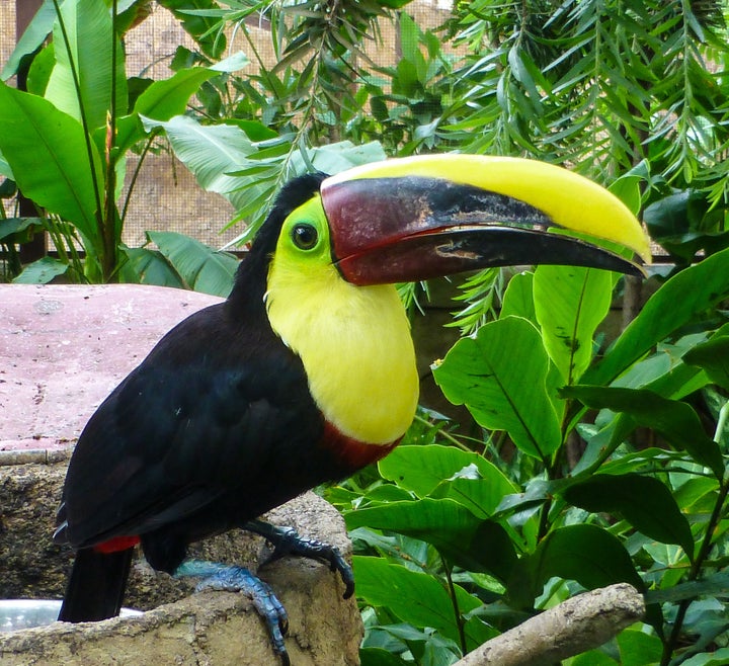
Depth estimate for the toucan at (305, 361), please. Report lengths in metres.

approximately 0.776 m

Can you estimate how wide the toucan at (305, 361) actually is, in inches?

approximately 4.8 in

